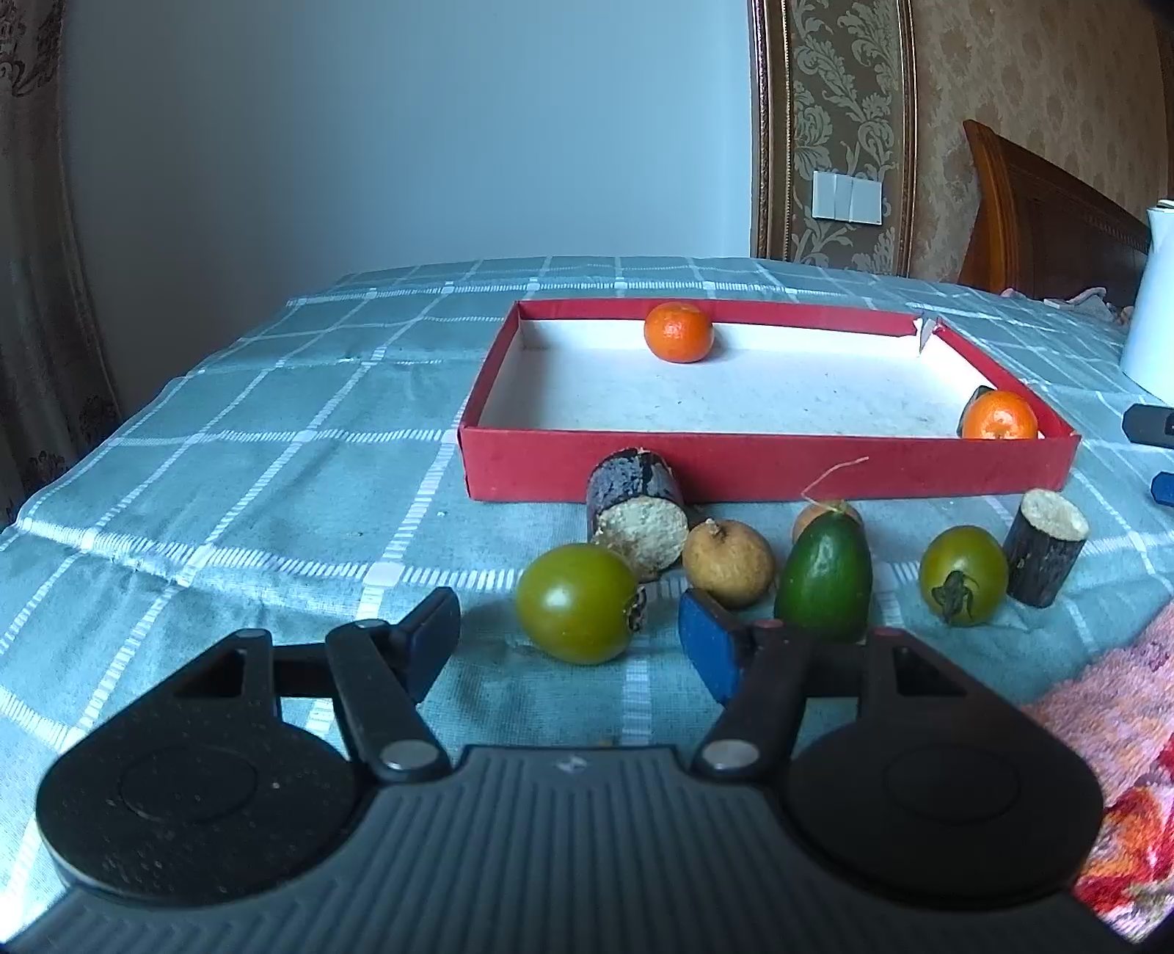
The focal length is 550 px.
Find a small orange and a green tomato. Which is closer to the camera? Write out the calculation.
Small orange: pixel (679, 332), depth ~ 32.5 cm
Green tomato: pixel (580, 601), depth ~ 14.1 cm
Depths: 14.1 < 32.5
Closer: green tomato
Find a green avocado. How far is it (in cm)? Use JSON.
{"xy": [825, 588], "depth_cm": 14.5}
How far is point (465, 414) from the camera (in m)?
0.21
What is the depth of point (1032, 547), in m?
0.14
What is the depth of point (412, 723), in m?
0.07
